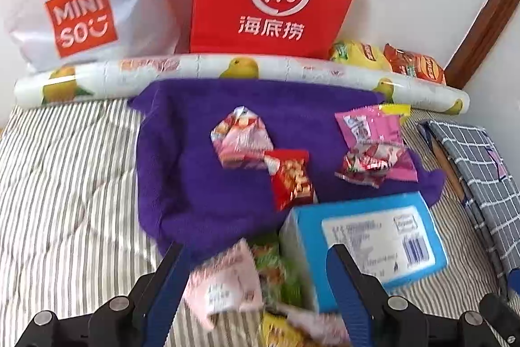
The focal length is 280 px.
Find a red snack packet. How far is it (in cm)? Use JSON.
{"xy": [286, 167], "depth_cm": 26.9}
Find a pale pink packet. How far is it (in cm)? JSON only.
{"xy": [226, 283], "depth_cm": 19.9}
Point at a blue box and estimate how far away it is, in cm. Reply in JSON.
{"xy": [391, 238], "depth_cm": 22.3}
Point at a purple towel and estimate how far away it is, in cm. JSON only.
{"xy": [199, 204], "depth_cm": 27.0}
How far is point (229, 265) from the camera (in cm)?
20.6
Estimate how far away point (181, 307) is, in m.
0.213
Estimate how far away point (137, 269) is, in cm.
22.4
